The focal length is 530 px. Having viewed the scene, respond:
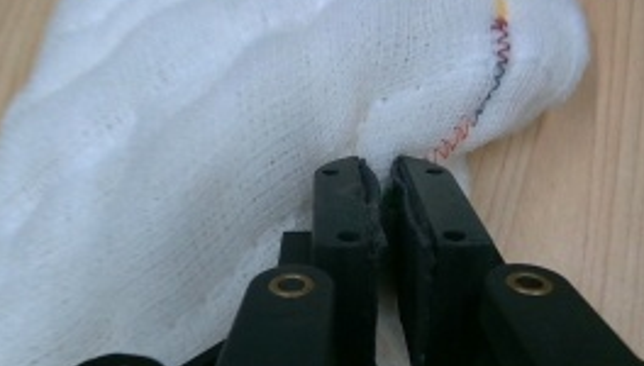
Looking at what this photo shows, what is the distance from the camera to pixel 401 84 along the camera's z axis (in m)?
0.110

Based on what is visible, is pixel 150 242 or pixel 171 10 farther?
pixel 171 10

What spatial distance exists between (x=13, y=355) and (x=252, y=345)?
0.057 metres

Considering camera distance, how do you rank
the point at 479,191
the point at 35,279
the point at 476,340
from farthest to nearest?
the point at 479,191 > the point at 35,279 > the point at 476,340

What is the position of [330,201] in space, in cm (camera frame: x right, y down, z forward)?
(0.2, 0.3, 9.3)

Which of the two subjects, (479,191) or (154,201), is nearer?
(154,201)

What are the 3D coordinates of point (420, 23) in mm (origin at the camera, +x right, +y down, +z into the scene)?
(20, -33, 110)

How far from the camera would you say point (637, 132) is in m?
0.127

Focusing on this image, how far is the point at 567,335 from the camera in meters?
0.062

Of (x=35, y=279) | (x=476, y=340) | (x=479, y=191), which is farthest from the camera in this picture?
(x=479, y=191)

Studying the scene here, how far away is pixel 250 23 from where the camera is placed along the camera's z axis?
0.383 feet

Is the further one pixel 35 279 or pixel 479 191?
pixel 479 191

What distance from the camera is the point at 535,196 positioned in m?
0.123

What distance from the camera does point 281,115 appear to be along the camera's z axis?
0.337ft

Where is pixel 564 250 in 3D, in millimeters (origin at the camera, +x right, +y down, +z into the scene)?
(55, 15, 117)

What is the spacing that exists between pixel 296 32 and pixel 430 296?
0.062 m

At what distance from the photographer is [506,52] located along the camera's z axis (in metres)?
0.113

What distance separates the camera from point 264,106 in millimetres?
103

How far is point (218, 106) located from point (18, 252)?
50 mm

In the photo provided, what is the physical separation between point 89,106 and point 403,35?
0.070m

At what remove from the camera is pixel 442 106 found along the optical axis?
0.110 m

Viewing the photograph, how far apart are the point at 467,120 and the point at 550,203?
1.23 inches

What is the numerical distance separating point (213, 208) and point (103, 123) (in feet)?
0.121
